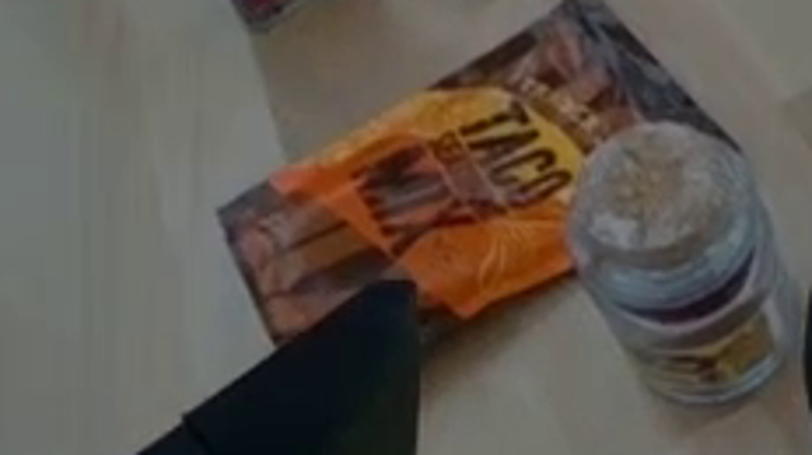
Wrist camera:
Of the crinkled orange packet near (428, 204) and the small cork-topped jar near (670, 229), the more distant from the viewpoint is the crinkled orange packet.
